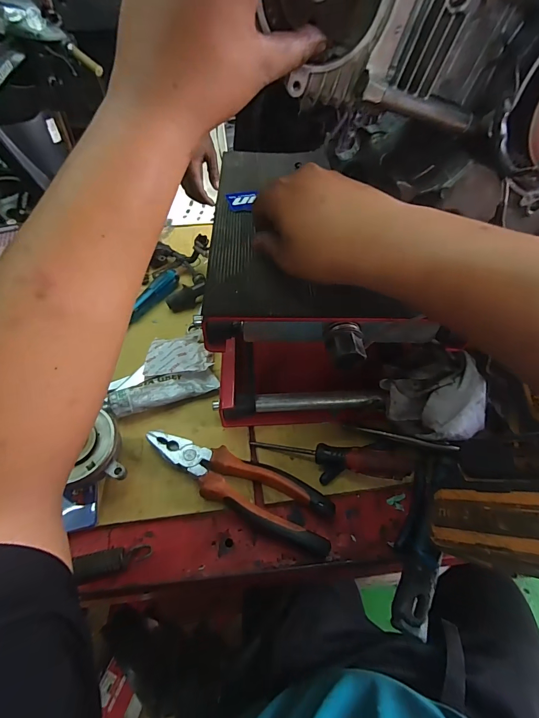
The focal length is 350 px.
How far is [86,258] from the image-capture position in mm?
189

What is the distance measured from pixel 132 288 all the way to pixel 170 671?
0.910 m

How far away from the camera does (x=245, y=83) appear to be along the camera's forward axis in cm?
21.4

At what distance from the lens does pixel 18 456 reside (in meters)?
0.177

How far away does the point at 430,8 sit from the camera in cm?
22.4

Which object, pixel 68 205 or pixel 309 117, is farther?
pixel 309 117

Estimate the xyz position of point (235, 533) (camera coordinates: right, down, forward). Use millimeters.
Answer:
(-32, 161, 325)

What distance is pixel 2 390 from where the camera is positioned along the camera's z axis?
0.554 feet

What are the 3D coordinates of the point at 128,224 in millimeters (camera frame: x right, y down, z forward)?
(-80, -77, 200)

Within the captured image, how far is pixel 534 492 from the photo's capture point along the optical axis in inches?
8.95

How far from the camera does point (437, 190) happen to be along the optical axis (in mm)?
286

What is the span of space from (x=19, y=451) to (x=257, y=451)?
234 millimetres

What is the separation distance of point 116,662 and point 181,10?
3.410 ft

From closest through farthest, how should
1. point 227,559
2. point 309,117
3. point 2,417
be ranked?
point 2,417 → point 227,559 → point 309,117

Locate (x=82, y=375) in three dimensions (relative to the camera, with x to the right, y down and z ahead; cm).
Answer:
(-10.6, 1.0, 19.9)

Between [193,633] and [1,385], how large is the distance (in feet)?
2.879

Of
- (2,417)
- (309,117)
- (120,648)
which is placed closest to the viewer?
(2,417)

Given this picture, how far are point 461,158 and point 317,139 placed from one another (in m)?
0.486

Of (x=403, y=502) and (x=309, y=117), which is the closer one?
(x=403, y=502)

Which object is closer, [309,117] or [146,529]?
[146,529]

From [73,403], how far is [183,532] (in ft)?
0.620

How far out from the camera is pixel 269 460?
0.364 meters

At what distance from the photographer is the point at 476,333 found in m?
0.193
